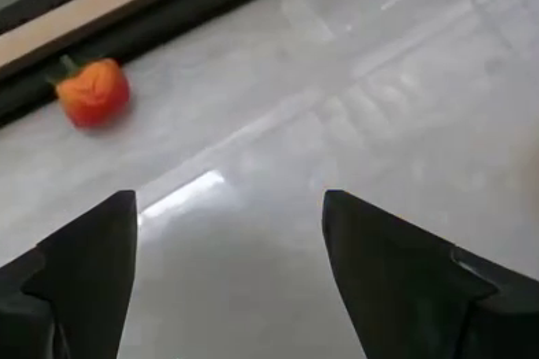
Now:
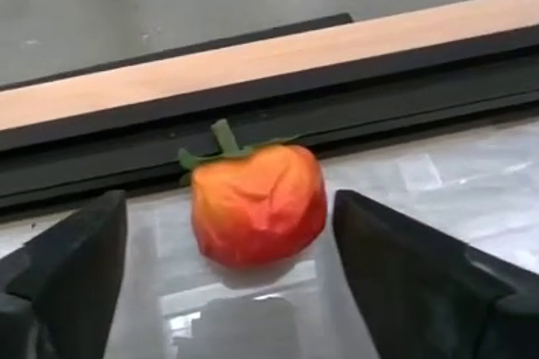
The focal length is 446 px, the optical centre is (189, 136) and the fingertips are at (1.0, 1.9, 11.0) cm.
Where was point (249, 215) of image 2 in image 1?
[85, 100]
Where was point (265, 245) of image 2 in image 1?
[97, 111]
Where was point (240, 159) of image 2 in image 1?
[75, 75]
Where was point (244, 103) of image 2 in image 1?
[83, 38]
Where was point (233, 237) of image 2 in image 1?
[82, 112]
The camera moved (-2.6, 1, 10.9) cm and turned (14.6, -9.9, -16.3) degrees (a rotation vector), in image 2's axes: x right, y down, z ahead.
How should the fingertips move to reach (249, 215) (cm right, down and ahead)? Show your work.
Match in image 1: (85, 100)
Lens distortion: small
With the camera's turn undone = (85, 100) rotated by (-14.6, 9.9, 16.3) degrees = (161, 196)
Disparity in x = 161 - 249 = -88 px
Pixels from centre = 161 - 189 = -28 px
Depth = (focal length * move right - pixels from centre * move ahead) / disparity = (446 * (-2.6) - (-28) * 10.9) / (-88) = (-1159.6 - (-305.2)) / (-88) = -854.4 / (-88) = 9.7 cm
Right of the camera = (x - centre x) * depth / focal length = (249 - 189) * 9.7 / 446 = 1.3 cm
Down from the camera = (y - centre y) * depth / focal length = (215 - 136) * 9.7 / 446 = 1.7 cm
From the fingertips = (right, down, depth) - fingertips = (1.3, 1.7, 9.7) - (1.0, 1.9, 11.0) = (0.3, -0.2, -1.3) cm
If I closed now, would that point be between the fingertips? yes
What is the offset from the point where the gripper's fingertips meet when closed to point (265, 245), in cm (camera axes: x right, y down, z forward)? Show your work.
Match in image 1: (97, 111)
Lens distortion: small
With the camera's turn undone = (97, 111) rotated by (-14.6, 9.9, 16.3) degrees = (169, 210)
Disparity in x = 169 - 265 = -96 px
Pixels from centre = 169 - 189 = -20 px
Depth = (focal length * move right - pixels from centre * move ahead) / disparity = (446 * (-2.6) - (-20) * 10.9) / (-96) = (-1159.6 - (-218)) / (-96) = -941.6 / (-96) = 9.8 cm
Right of the camera = (x - centre x) * depth / focal length = (265 - 189) * 9.8 / 446 = 1.7 cm
Down from the camera = (y - centre y) * depth / focal length = (245 - 136) * 9.8 / 446 = 2.4 cm
From the fingertips = (right, down, depth) - fingertips = (1.7, 2.4, 9.8) - (1.0, 1.9, 11.0) = (0.7, 0.5, -1.2) cm
If I closed now, would that point be between the fingertips? yes
